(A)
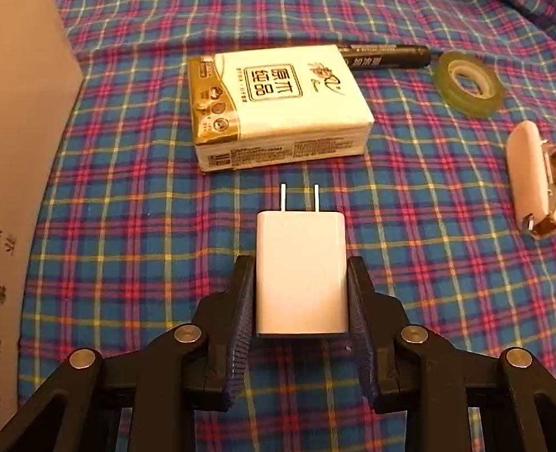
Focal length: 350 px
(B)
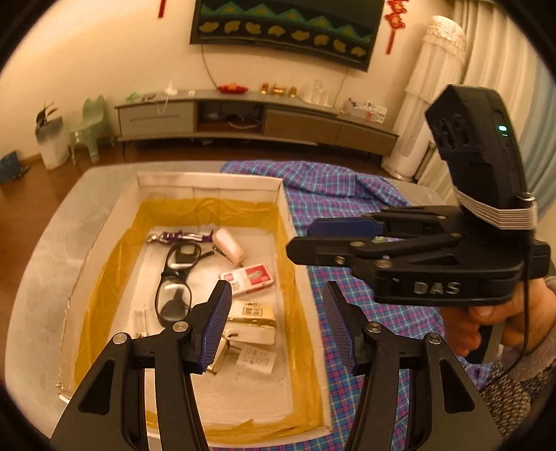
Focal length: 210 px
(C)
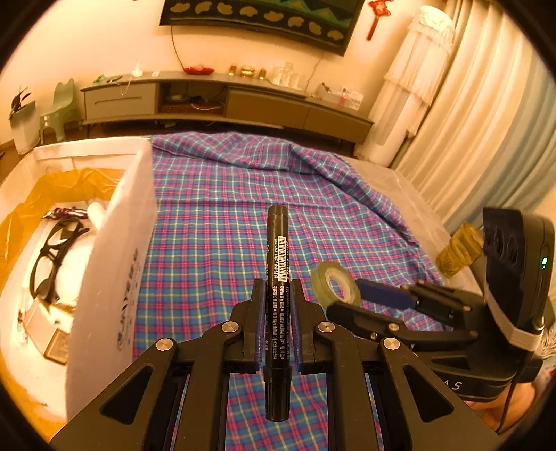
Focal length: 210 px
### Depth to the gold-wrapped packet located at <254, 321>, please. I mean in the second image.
approximately 20.6 centimeters

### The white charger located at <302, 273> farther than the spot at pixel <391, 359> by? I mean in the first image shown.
approximately 4.0 centimeters

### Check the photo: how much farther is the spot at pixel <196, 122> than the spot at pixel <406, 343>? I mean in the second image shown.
approximately 122.1 centimeters

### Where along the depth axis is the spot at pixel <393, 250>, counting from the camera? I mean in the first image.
approximately 14.1 centimeters

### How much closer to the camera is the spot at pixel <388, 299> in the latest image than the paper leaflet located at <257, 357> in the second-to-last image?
5.7 centimeters

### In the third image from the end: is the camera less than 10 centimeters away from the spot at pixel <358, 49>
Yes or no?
no

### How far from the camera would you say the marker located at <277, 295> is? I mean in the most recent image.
approximately 11.2 centimeters

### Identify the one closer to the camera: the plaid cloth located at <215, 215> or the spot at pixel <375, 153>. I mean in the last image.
the plaid cloth located at <215, 215>

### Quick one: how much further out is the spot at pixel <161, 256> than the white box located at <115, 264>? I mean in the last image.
approximately 10.9 centimeters

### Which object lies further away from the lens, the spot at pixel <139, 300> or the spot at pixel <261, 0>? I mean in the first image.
the spot at pixel <261, 0>

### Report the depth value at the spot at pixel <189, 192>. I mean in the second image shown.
approximately 29.1 centimeters

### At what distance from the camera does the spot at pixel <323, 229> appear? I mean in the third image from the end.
approximately 11.9 centimeters

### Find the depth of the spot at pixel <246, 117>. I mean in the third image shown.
approximately 129.6 centimeters

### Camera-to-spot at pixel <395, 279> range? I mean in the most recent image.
approximately 30.8 centimeters

